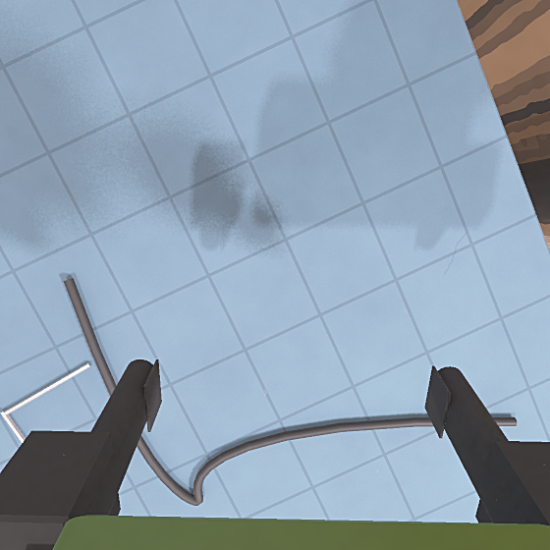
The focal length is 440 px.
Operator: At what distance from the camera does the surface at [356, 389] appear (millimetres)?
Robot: 261 millimetres, roughly.
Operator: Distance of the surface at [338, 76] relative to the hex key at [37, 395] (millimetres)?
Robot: About 243 millimetres.
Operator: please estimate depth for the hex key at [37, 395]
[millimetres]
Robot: Roughly 250 millimetres from the viewpoint.
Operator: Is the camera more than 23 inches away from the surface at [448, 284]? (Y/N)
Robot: N
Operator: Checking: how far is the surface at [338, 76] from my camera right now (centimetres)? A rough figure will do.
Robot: Estimated at 24 centimetres.
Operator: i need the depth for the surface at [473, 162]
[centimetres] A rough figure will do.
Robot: The depth is 25 centimetres.
